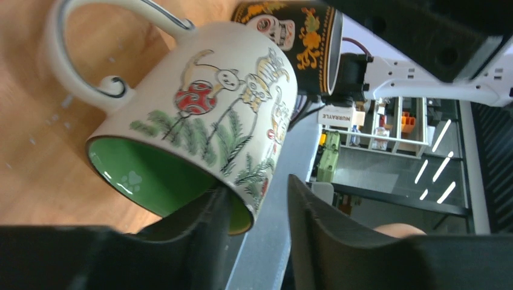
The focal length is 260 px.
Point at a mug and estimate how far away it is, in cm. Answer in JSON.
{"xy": [189, 136], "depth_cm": 11.9}
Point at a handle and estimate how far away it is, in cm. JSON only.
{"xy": [107, 96], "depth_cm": 12.6}
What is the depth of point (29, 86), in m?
0.125
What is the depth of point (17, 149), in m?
0.124
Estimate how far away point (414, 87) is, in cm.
40.5
